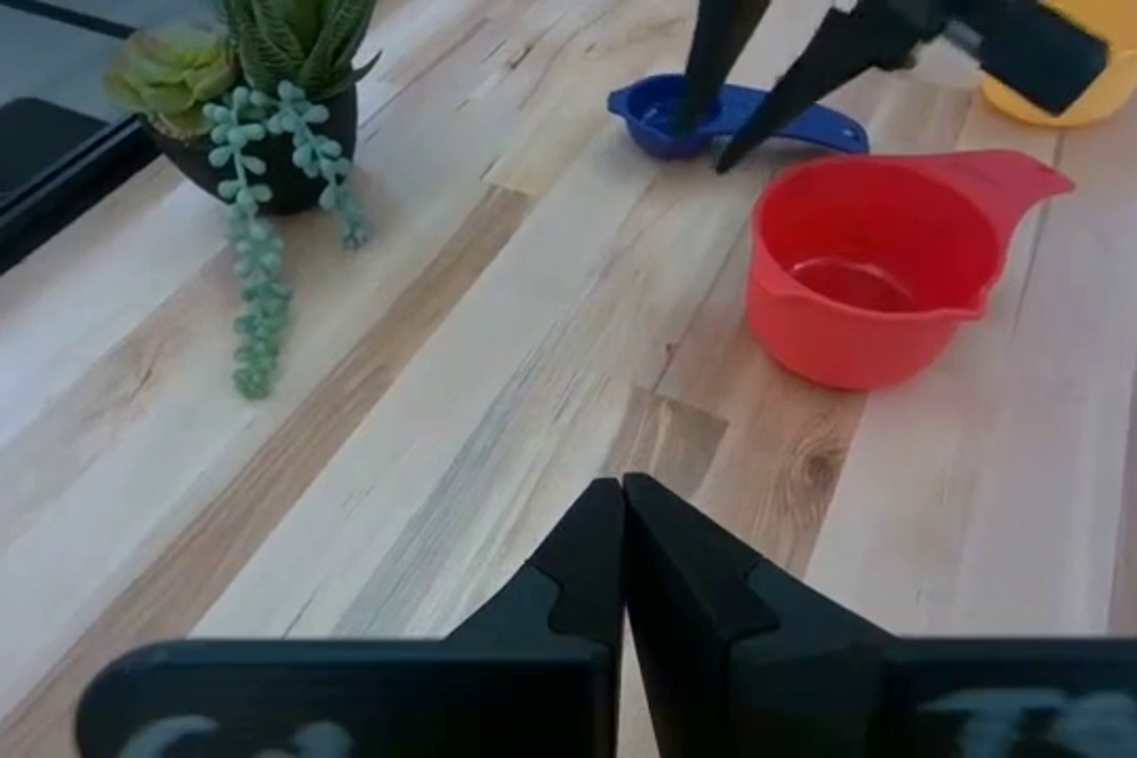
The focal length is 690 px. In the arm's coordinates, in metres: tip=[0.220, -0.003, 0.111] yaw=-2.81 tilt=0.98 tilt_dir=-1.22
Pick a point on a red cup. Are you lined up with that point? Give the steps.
Red cup: pixel (864, 276)
Where the gripper would land if lowered vertically: (603, 691)
Error right in the picture ≈ 0.121 m
Error up in the picture ≈ 0.165 m
Picture right, in the arm's axes = (cos(yaw), sin(yaw)) = (cos(-2.81), sin(-2.81)) = (-0.946, -0.326)
Picture up, in the arm's axes = (-sin(yaw), cos(yaw)) = (0.326, -0.946)
Move = error right * picture right + error up * picture up = 0.121 * (-0.946, -0.326) + 0.165 * (0.326, -0.946) = (-0.061, -0.196) m
Target = tip + move = (0.220, -0.003) + (-0.061, -0.196) = (0.159, -0.199) m
Length of the move = sqrt((-0.061)^2 + (-0.196)^2) = 0.205 m
Lined up (within 0.02 m)? 0.205 >= 0.02, so no
